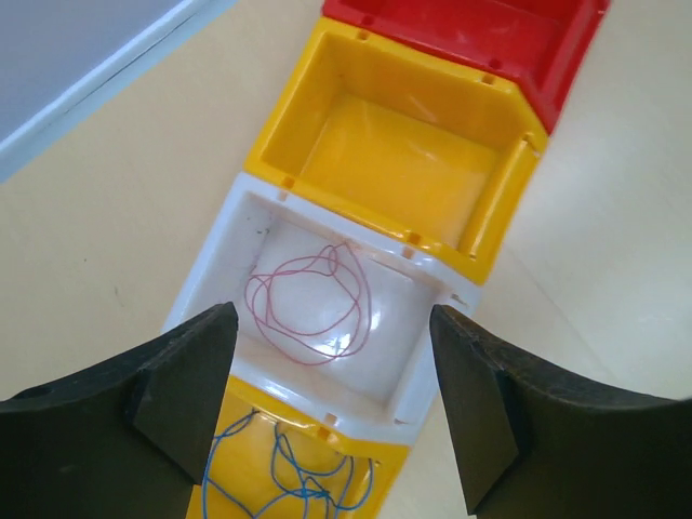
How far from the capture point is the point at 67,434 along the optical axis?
0.206ft

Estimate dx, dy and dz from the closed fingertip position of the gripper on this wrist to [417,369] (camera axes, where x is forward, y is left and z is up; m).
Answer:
(0.132, -0.051, -0.053)

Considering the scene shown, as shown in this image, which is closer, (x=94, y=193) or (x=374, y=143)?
(x=374, y=143)

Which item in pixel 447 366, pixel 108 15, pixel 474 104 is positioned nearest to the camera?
pixel 447 366

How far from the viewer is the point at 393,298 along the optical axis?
1.083ft

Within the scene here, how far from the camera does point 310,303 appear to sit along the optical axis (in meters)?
0.338

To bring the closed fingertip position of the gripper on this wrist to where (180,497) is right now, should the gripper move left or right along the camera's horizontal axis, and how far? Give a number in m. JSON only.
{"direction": "left", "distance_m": 0.036}

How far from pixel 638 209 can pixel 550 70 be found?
0.124 m

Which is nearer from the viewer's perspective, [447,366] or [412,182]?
[447,366]

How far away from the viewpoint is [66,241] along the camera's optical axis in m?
0.375

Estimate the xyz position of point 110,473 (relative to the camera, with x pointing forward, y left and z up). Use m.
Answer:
(0.074, 0.042, -0.037)

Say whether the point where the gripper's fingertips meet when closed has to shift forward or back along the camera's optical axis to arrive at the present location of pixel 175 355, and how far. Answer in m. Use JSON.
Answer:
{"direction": "back", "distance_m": 0.049}

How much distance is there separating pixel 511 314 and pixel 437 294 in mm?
58

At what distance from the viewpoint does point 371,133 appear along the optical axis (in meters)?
0.348

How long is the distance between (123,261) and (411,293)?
248 mm

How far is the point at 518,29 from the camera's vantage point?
1.129ft

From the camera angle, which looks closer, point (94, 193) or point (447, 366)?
point (447, 366)

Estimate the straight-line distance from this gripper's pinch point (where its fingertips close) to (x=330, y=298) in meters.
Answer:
0.187

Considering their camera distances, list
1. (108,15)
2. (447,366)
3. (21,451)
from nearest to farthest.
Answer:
(21,451) < (447,366) < (108,15)

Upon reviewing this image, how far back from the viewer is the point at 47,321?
36.8cm

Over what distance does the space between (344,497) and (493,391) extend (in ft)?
0.778

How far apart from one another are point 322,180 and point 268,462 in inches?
8.95

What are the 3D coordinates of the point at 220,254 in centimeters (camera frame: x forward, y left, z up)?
(28.2, 8.6, 0.7)

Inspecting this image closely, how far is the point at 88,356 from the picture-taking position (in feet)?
1.178

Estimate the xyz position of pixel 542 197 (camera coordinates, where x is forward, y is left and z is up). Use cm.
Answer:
(32.8, -15.0, 5.3)

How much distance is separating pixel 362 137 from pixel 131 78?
23.2cm

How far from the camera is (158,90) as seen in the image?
1.254 ft
